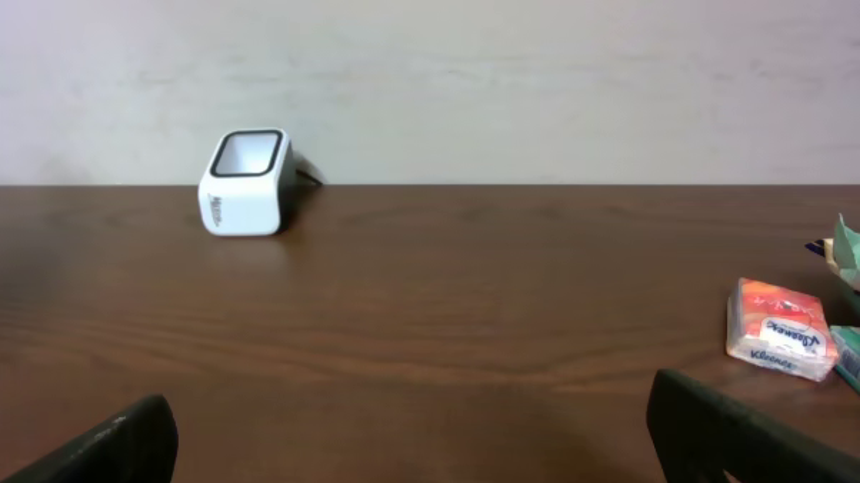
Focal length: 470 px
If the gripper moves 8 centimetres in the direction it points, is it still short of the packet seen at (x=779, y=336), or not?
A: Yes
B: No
A: Yes
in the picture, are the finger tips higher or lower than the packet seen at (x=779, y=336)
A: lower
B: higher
A: lower
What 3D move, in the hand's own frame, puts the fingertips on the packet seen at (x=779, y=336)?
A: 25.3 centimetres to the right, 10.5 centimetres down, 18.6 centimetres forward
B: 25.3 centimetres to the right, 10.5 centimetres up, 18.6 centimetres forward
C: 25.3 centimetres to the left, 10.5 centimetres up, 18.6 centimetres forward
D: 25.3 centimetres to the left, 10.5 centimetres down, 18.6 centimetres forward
A: 25.3 centimetres to the right, 10.5 centimetres down, 18.6 centimetres forward
